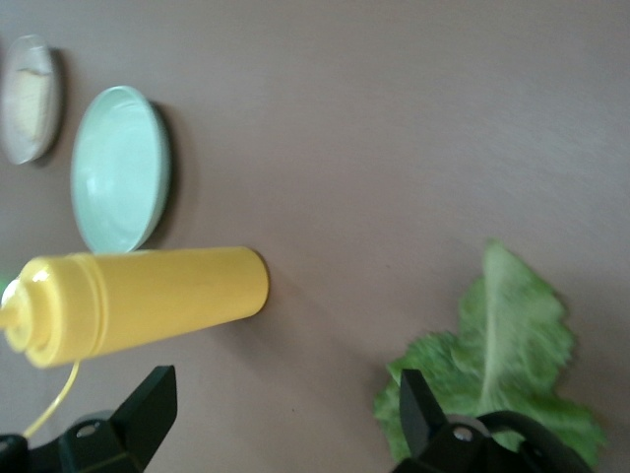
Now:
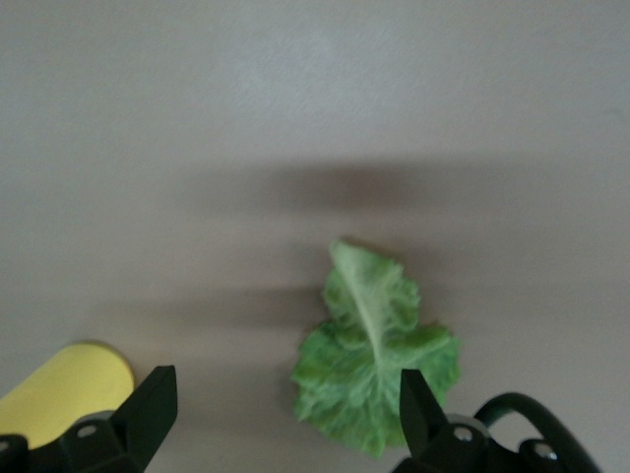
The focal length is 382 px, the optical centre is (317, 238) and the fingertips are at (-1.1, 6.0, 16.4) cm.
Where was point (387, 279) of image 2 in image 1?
[536, 309]
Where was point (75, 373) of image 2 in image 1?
[234, 262]
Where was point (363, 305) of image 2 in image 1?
[493, 322]
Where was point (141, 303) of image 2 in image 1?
[302, 236]
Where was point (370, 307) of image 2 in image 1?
[500, 330]
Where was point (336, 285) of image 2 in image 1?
[476, 295]
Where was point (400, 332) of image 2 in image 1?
[526, 383]
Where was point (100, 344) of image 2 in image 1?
[260, 257]
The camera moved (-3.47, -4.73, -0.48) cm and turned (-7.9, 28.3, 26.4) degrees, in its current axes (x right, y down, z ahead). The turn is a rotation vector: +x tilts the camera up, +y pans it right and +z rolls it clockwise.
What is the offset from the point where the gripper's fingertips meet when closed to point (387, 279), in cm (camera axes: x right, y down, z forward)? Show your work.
In image 1: (536, 309)
Lens distortion: small
Without the rotation = (536, 309) rotated by (7.9, -28.3, -26.4) degrees = (328, 200)
Disparity in y = 200 - 279 = -79 px
Pixels from centre = 200 - 238 = -38 px
Depth = (focal length * move down - pixels from centre * move ahead) / disparity = (382 * (-4.73) - (-38) * (-0.48)) / (-79) = (-1806.86 - 18.24) / (-79) = -1825.1 / (-79) = 23.1 cm
Right of the camera = (x - centre x) * depth / focal length = (387 - 317) * 23.1 / 382 = 4.2 cm
Down from the camera = (y - centre y) * depth / focal length = (279 - 238) * 23.1 / 382 = 2.5 cm
Offset = (right, down, depth) - fingertips = (4.2, 2.5, 23.1) - (-1.1, 6.0, 16.4) = (5.3, -3.5, 6.7) cm
Would the fingertips close on that exact spot? no
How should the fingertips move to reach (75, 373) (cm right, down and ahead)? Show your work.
In image 1: (234, 262)
Lens distortion: small
Without the rotation = (234, 262) rotated by (7.9, -28.3, -26.4) degrees = (14, 304)
Disparity in y = 304 - 373 = -69 px
Pixels from centre = 304 - 238 = 66 px
Depth = (focal length * move down - pixels from centre * move ahead) / disparity = (382 * (-4.73) - 66 * (-0.48)) / (-69) = (-1806.86 - (-31.68)) / (-69) = -1775.18 / (-69) = 25.7 cm
Right of the camera: about -16.5 cm
Down from the camera: about 9.3 cm
Offset = (right, down, depth) - fingertips = (-16.5, 9.3, 25.7) - (-1.1, 6.0, 16.4) = (-15.4, 3.3, 9.3) cm
Would the fingertips close on that exact spot? no
